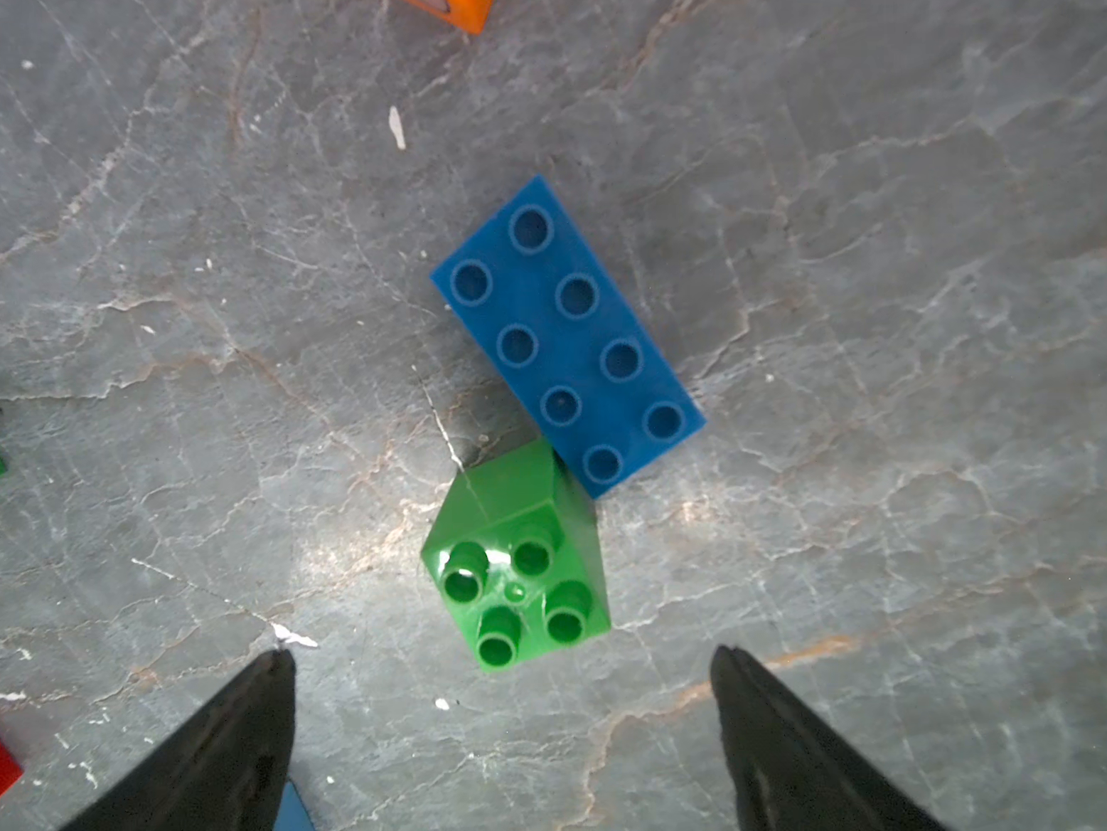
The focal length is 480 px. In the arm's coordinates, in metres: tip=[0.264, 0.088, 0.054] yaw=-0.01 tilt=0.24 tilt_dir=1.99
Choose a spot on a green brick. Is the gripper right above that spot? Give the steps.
Green brick: pixel (520, 561)
Where the gripper would land: (513, 641)
Gap right in the image ≈ 0.002 m
Gap up in the image ≈ 0.019 m
Image right, in the arm's axes = (cos(yaw), sin(yaw)) = (cos(-0.01), sin(-0.01)) = (1.000, -0.010)
Image up, in the arm's axes = (-sin(yaw), cos(yaw)) = (0.010, 1.000)
Move = gap right × image right + gap up × image up = 0.002 × (1.000, -0.010) + 0.019 × (0.010, 1.000) = (0.002, 0.019) m
Target = tip + move = (0.264, 0.088) + (0.002, 0.019) = (0.266, 0.107) m
Length of the move = √(0.002² + 0.019²) = 0.019 m
Lined up (within 0.02 m)? 0.019 < 0.02, so yes
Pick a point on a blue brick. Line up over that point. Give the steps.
Blue brick: pixel (565, 332)
Where the gripper would land: (513, 641)
Gap right in the image ≈ 0.009 m
Gap up in the image ≈ 0.061 m
Image right, in the arm's axes = (cos(yaw), sin(yaw)) = (cos(-0.01), sin(-0.01)) = (1.000, -0.010)
Image up, in the arm's axes = (-sin(yaw), cos(yaw)) = (0.010, 1.000)
Move = gap right × image right + gap up × image up = 0.009 × (1.000, -0.010) + 0.061 × (0.010, 1.000) = (0.010, 0.061) m
Target = tip + move = (0.264, 0.088) + (0.010, 0.061) = (0.274, 0.149) m
Length of the move = √(0.010² + 0.061²) = 0.062 m
Lined up to begin with (within 0.02 m)? 0.062 ≥ 0.02, so no
